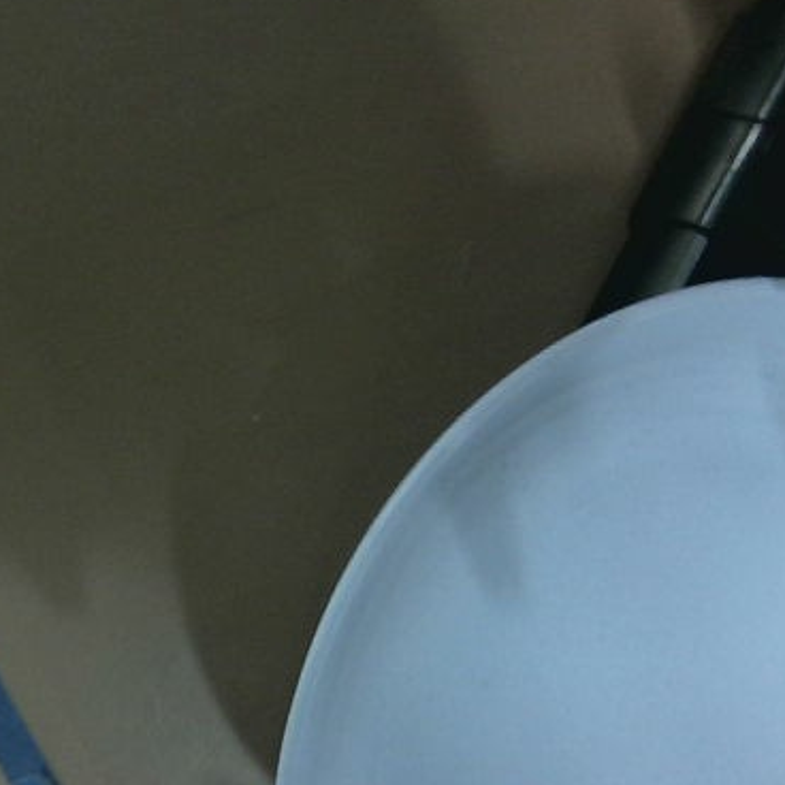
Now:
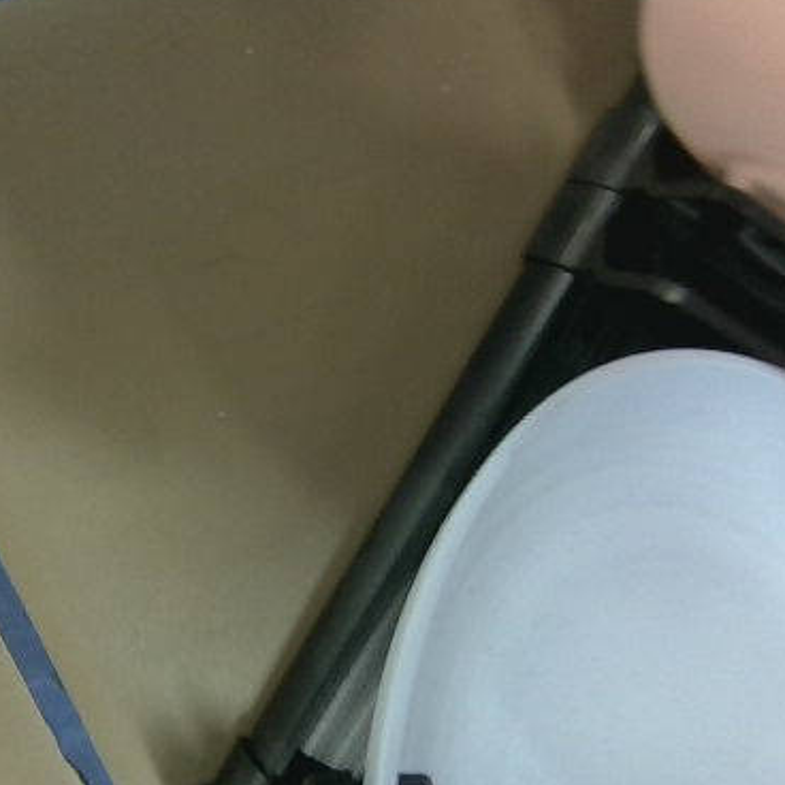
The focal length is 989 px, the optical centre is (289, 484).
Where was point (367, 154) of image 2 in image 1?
[439, 75]
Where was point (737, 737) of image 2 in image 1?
out of view
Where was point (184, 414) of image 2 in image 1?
[207, 424]
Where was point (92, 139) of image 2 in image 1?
[76, 58]
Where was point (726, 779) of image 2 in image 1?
out of view
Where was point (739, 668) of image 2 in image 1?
out of view
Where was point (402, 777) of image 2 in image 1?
on the gripper
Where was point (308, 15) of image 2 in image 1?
out of view
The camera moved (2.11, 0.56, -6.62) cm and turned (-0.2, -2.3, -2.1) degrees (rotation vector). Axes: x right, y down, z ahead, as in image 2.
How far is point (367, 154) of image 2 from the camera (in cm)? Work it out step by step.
Same point in image 1: (439, 75)
Lens distortion: small
Corrected for the turn = (439, 75) rotated by (0.2, 2.3, 2.1) degrees = (495, 75)
Shift in x = 495 - 367 = 128 px
Pixels from centre = 495 - 289 = 206 px
Depth = (focal length * move right - pixels from centre * move ahead) / shift = (989 * 2.11 - 206 * (-6.62)) / 128 = (2086.79 - (-1363.72)) / 128 = 3450.51 / 128 = 27.0 cm
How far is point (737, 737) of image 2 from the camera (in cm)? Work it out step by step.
Same point in image 1: out of view, so can't triangulate
Depth by eye: about 20.5 cm
